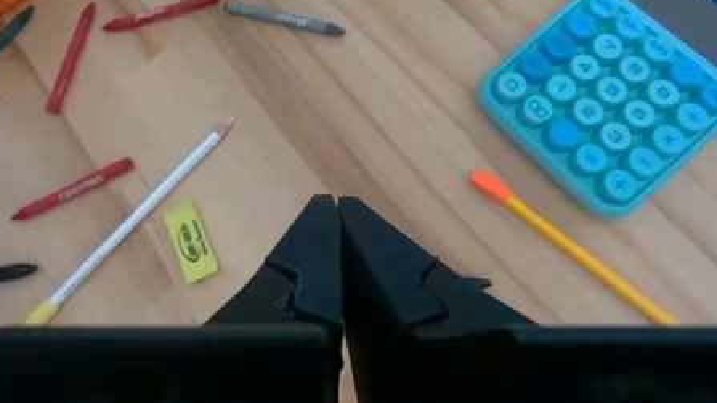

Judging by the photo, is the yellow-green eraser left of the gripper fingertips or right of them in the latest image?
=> left
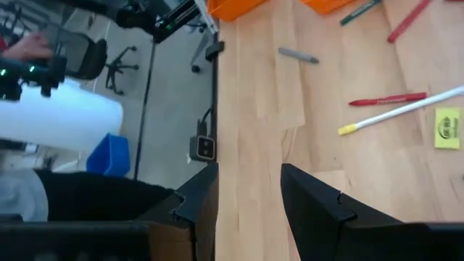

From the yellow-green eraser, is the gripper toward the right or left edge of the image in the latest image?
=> left
